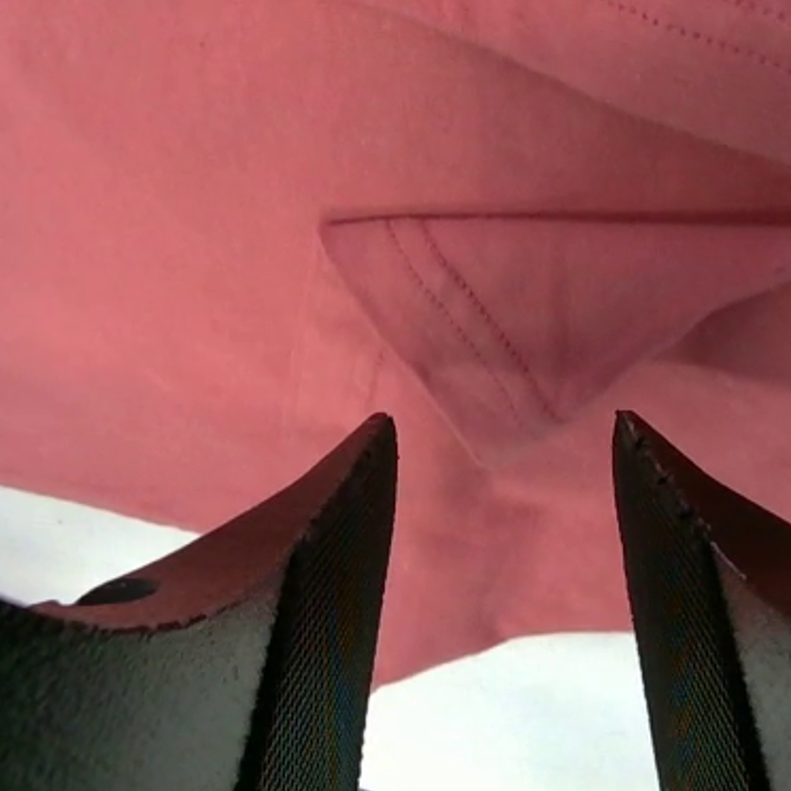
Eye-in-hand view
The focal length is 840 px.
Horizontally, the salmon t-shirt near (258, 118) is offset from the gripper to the left.
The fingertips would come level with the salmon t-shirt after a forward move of 53 mm.
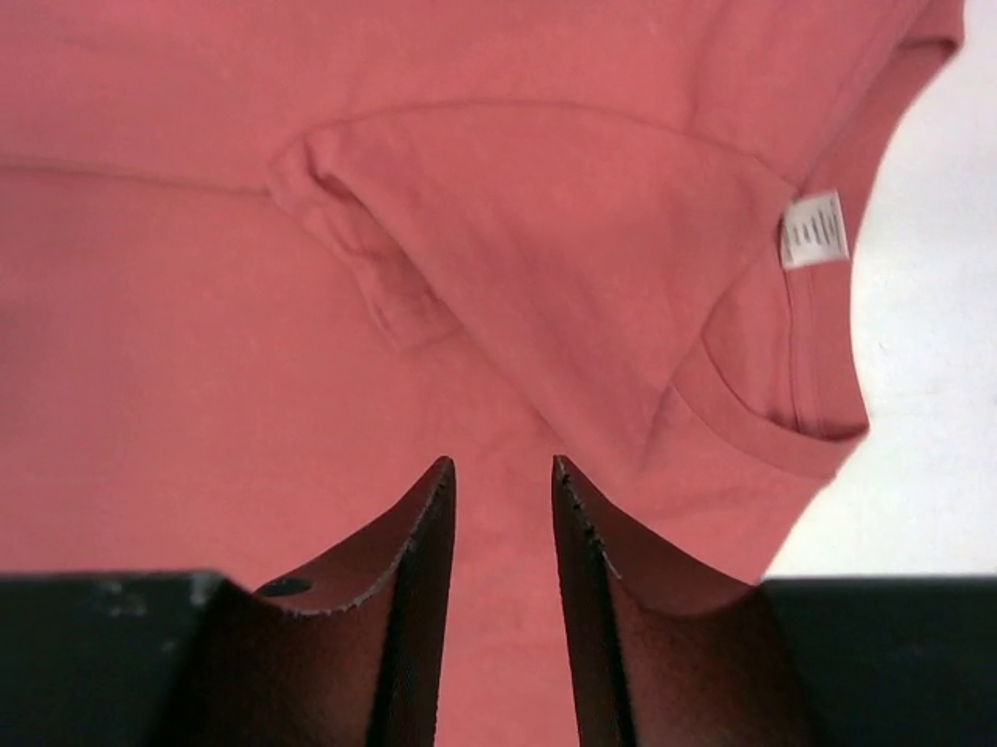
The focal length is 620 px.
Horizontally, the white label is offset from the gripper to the right.
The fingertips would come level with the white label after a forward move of 113 mm.
